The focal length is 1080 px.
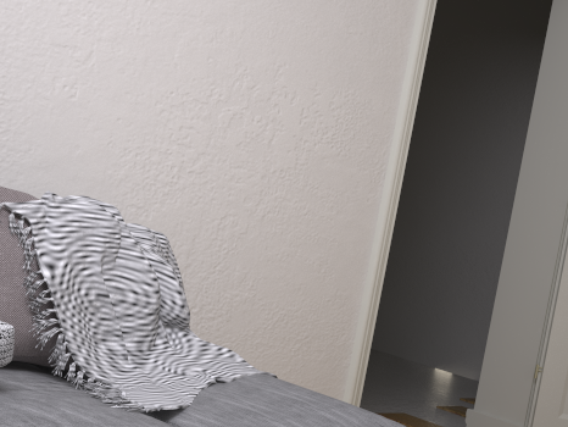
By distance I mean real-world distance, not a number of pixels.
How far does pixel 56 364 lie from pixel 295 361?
1.49 m

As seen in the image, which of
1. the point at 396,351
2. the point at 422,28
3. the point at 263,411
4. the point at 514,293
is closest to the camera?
the point at 263,411

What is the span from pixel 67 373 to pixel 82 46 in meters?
1.04

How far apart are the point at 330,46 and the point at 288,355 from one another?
3.39 feet

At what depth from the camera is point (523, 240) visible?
478 centimetres

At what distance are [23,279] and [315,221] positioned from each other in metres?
1.47

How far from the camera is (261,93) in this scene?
3375 millimetres

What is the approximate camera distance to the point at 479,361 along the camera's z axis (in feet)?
23.1

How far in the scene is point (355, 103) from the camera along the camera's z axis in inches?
144

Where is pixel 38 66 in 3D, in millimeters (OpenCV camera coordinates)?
(-643, -384, 2835)

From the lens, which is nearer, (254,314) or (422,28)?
(254,314)

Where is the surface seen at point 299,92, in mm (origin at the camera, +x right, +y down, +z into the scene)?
(49, -390, 3484)

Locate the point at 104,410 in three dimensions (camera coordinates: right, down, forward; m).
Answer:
(-0.34, 0.37, 2.02)

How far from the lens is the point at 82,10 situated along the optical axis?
290 centimetres

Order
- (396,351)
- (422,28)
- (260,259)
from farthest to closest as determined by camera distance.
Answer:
1. (396,351)
2. (422,28)
3. (260,259)

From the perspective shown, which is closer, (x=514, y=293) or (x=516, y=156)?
(x=514, y=293)

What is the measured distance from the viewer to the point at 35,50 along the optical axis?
2.82m

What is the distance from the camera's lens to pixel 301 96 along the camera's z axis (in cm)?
350

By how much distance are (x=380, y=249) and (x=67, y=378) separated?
1787 millimetres

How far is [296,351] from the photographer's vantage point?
11.9 ft

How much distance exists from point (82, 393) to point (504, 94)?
5.46 meters

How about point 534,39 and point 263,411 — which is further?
point 534,39

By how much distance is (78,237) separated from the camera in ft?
7.94
